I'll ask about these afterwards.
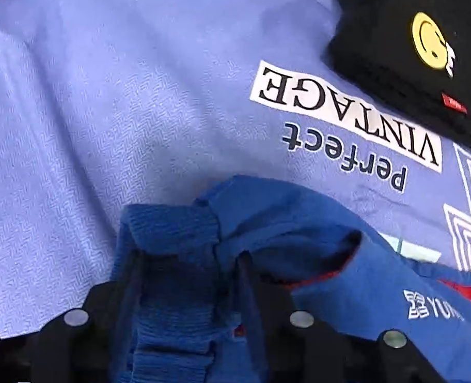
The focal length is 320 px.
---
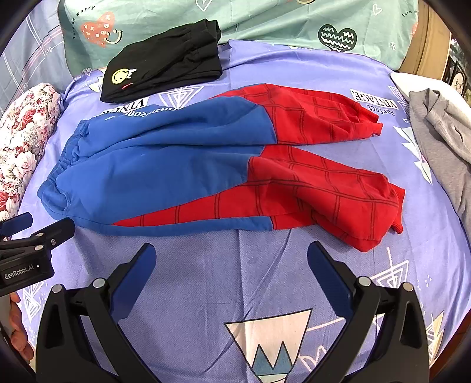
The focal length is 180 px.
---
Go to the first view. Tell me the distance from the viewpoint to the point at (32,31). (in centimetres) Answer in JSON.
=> {"answer_cm": 18.9}
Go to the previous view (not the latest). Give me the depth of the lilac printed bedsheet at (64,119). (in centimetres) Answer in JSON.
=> {"answer_cm": 17.5}
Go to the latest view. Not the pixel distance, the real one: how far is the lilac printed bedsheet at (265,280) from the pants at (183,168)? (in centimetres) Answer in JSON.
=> {"answer_cm": 15.7}
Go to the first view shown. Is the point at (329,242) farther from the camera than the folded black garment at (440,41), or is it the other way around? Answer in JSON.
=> {"answer": "folded black garment at (440,41)"}
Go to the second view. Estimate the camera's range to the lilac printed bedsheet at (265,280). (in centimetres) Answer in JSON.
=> {"answer_cm": 16.1}
